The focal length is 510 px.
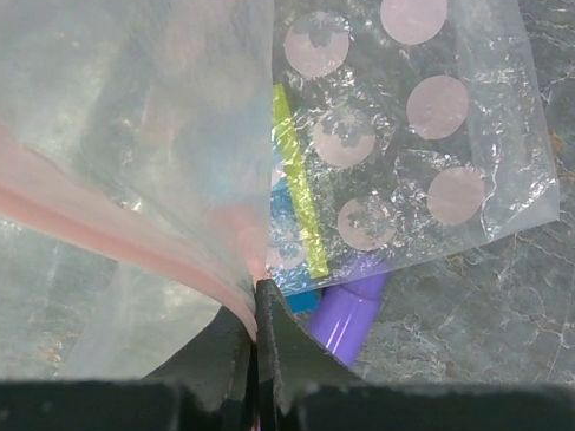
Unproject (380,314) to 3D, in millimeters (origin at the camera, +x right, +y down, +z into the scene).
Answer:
(54, 58, 299)

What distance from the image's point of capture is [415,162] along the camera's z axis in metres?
0.281

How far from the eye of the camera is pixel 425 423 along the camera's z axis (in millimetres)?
33

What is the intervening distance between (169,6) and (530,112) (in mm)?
204

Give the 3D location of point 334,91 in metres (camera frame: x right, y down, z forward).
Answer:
(0.024, -0.064, 0.268)

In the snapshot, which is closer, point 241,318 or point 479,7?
point 241,318

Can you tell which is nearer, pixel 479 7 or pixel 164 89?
pixel 479 7

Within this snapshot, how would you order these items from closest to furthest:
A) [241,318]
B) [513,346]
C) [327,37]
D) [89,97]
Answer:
[241,318], [327,37], [89,97], [513,346]

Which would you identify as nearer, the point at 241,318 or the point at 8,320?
the point at 241,318

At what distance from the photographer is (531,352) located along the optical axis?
314 mm

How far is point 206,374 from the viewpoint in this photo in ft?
0.261

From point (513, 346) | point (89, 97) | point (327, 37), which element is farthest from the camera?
point (513, 346)

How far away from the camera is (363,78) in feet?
0.881

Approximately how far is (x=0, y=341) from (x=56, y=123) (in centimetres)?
12.8

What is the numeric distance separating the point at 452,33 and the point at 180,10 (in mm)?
146

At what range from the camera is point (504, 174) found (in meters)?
0.287

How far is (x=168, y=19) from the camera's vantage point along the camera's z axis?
284 mm

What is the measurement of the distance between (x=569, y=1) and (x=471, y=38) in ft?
0.174

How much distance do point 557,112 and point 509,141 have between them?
0.029 metres

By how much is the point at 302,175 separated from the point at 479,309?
13.3cm

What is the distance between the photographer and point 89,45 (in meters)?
0.284

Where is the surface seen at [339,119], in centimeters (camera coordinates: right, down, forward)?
(2.7, -5.0, 27.2)

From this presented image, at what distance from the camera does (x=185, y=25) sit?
11.18 inches
